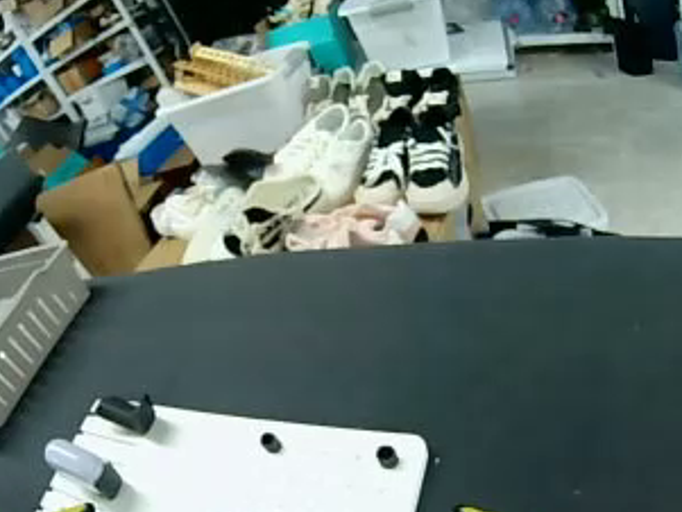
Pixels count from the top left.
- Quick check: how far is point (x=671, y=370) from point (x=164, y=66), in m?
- approximately 3.708 meters
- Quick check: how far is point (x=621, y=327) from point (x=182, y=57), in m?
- approximately 3.704 meters
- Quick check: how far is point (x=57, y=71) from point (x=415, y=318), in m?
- approximately 4.257 meters
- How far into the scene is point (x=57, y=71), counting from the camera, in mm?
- approximately 3403 millimeters
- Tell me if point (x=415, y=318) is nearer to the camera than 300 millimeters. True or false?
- false
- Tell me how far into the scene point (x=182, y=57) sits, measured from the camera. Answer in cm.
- approximately 333.7 centimeters
